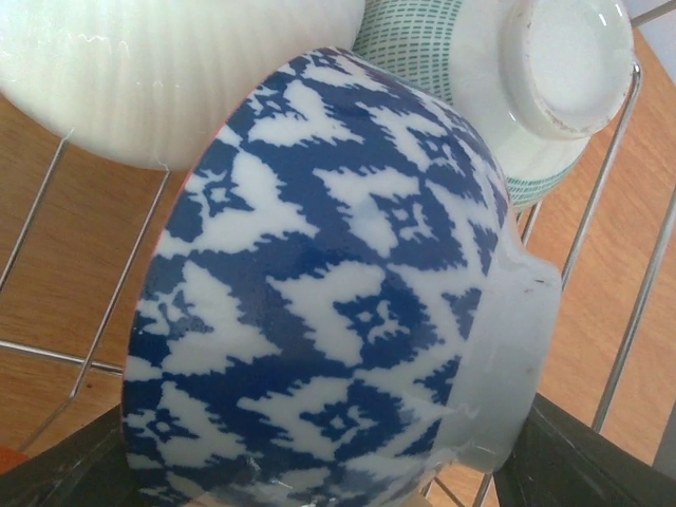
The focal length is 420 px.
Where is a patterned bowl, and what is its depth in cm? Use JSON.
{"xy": [345, 314], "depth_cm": 6.0}
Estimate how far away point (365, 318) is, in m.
0.061
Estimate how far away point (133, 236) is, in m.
0.156
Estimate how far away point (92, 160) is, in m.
0.148
